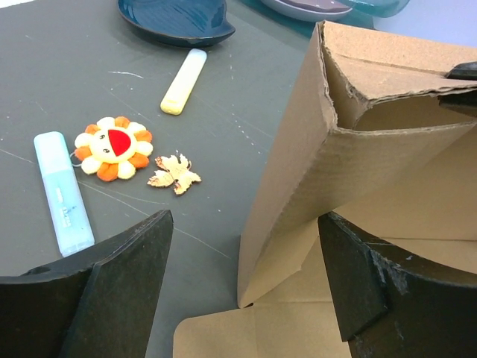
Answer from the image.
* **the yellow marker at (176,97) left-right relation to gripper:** left
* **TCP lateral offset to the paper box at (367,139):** 4 cm to the right
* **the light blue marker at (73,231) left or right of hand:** left
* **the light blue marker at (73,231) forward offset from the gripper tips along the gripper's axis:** 3 cm
